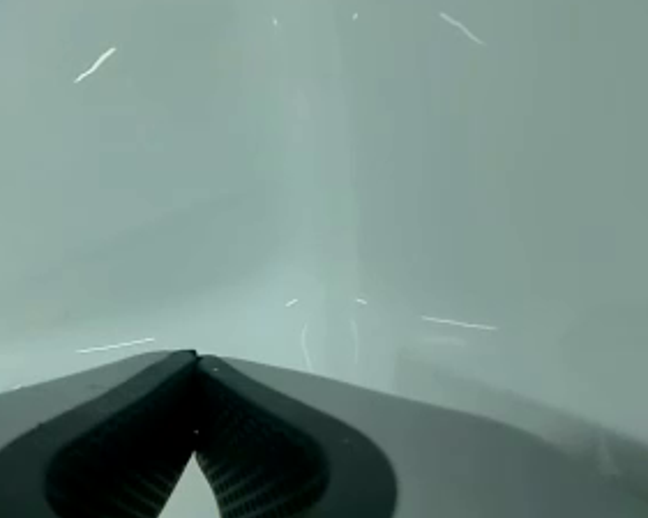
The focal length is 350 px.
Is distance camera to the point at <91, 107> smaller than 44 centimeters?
Yes.
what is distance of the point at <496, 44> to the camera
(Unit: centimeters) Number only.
22.0
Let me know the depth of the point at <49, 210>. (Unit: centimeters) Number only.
31.2
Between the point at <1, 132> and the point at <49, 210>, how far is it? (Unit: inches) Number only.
4.2
